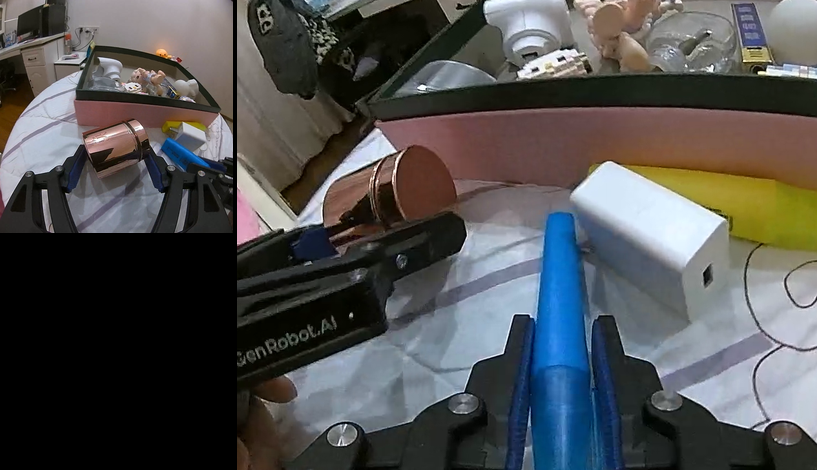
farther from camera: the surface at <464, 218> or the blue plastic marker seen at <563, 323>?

surface at <464, 218>

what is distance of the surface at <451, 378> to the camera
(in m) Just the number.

0.146

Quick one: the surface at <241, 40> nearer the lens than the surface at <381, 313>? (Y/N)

N

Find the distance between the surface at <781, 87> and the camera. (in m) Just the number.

0.093

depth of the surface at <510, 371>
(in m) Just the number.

0.088

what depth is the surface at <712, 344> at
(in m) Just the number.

0.115

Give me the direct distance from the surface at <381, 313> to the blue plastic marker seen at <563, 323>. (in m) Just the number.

0.052

